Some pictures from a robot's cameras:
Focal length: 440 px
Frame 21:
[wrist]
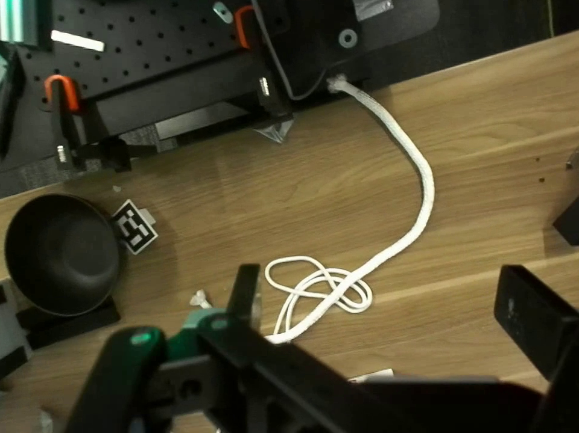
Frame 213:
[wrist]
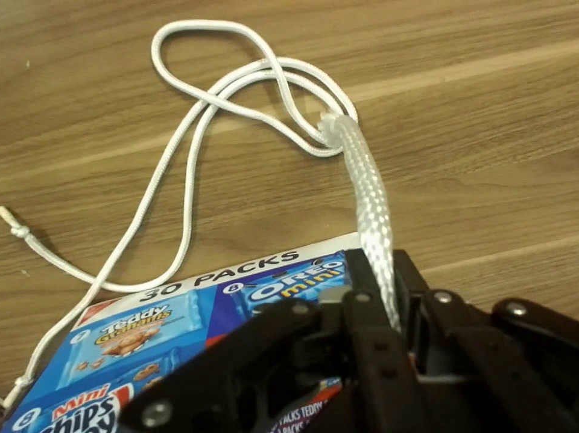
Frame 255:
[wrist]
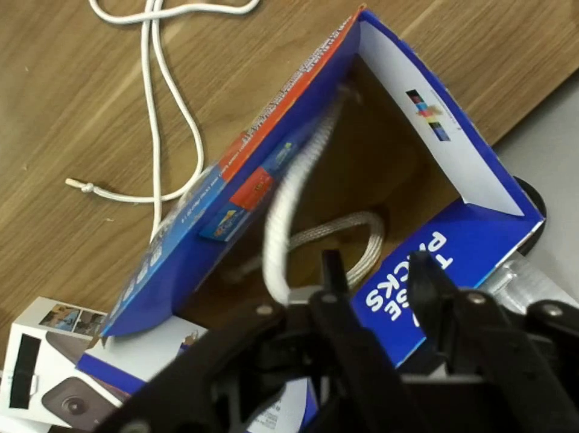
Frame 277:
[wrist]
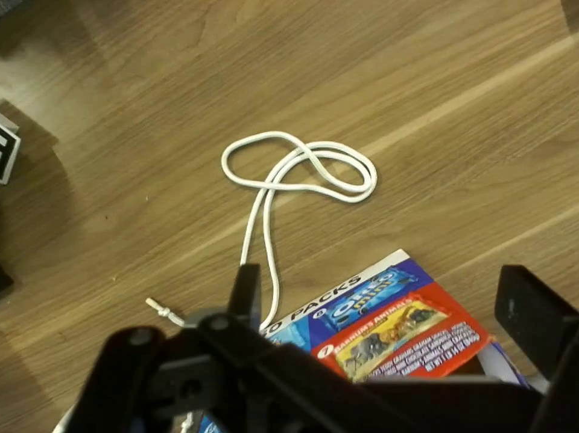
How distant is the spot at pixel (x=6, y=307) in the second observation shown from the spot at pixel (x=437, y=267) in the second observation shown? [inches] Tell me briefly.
Roughly 14.3 in in a straight line.

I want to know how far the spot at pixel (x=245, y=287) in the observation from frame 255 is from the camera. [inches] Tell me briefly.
Roughly 19.6 in from the viewpoint.

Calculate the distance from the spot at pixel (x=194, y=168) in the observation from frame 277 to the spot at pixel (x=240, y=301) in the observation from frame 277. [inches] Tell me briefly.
Roughly 13.6 in in a straight line.

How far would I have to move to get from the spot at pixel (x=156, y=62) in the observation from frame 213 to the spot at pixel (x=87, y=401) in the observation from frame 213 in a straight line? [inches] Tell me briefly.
~8.7 in

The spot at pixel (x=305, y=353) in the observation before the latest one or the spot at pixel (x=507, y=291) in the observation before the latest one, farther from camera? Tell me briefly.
The spot at pixel (x=507, y=291) in the observation before the latest one.

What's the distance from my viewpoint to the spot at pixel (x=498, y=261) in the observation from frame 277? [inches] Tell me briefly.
Looks like 18.6 in.

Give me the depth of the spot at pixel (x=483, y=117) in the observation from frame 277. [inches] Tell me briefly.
17.4 in from the camera.

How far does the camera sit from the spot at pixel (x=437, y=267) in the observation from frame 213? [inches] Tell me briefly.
Estimated at 15.0 in.

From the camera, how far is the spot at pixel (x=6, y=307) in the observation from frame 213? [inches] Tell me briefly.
That's 14.5 in.

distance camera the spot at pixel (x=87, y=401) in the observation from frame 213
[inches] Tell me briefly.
Estimated at 9.4 in.

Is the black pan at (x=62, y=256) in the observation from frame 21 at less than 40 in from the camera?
Yes.

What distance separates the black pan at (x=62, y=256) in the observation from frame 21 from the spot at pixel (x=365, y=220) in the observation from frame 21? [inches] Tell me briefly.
It's about 17.9 in.

